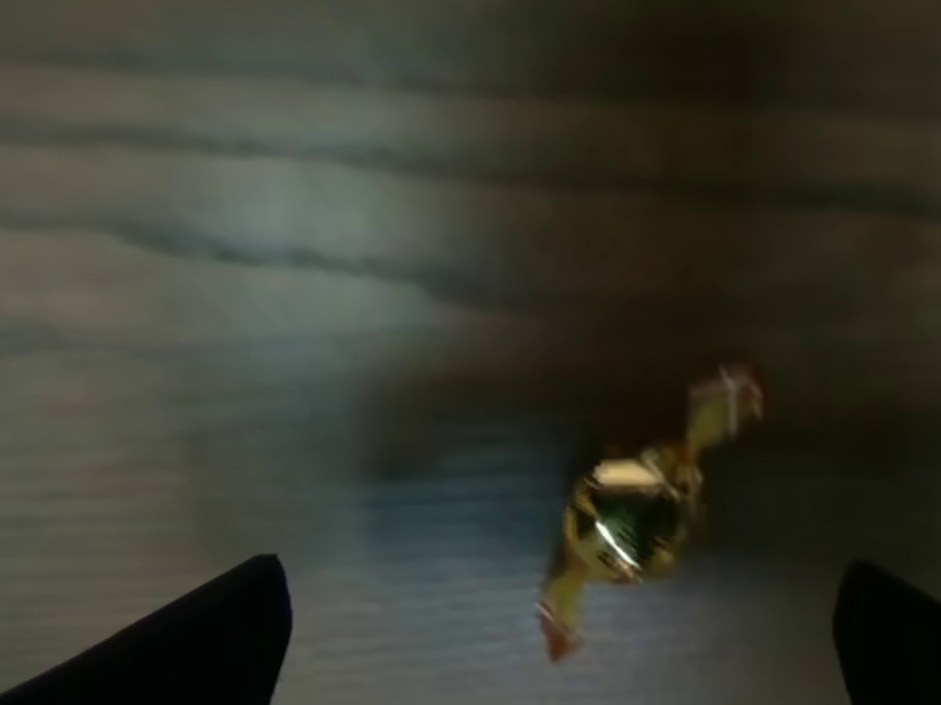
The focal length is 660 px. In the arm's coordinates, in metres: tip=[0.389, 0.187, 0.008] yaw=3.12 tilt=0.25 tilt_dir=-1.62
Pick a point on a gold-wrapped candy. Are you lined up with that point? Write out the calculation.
Gold-wrapped candy: pixel (633, 516)
Where the gripper would land: (570, 520)
Offset right in the image ≈ 0.011 m
Offset up in the image ≈ 0.002 m
Image right, in the arm's axes = (cos(yaw), sin(yaw)) = (cos(3.12), sin(3.12)) = (-1.000, 0.022)
Image up, in the arm's axes = (-sin(yaw), cos(yaw)) = (-0.022, -1.000)
Move = offset right × image right + offset up × image up = 0.011 × (-1.000, 0.022) + 0.002 × (-0.022, -1.000) = (-0.011, -0.002) m
Target = tip + move = (0.389, 0.187) + (-0.011, -0.002) = (0.378, 0.185) m
Length of the move = √((-0.011)² + (-0.002)²) = 0.011 m
Lined up (within 0.02 m)? 0.011 < 0.02, so yes
